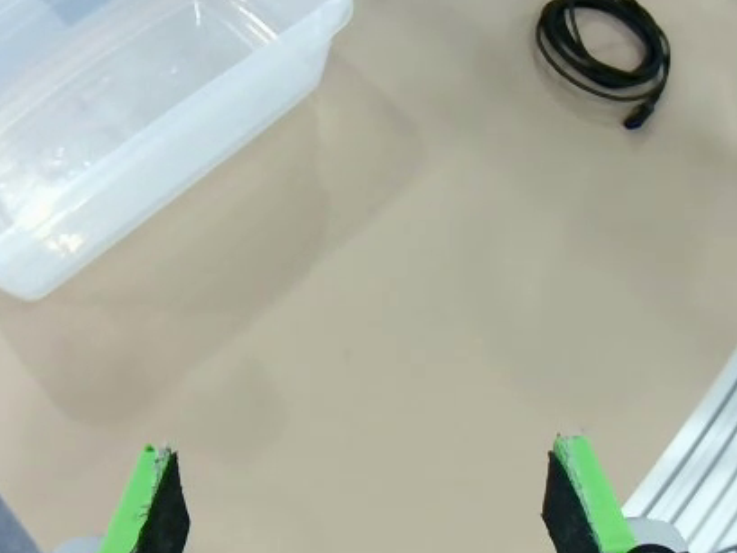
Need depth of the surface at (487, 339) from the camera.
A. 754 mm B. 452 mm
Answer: B. 452 mm
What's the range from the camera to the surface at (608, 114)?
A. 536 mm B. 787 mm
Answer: A. 536 mm
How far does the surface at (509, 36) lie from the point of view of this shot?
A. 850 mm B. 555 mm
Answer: B. 555 mm
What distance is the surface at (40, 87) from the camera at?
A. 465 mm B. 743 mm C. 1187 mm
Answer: A. 465 mm
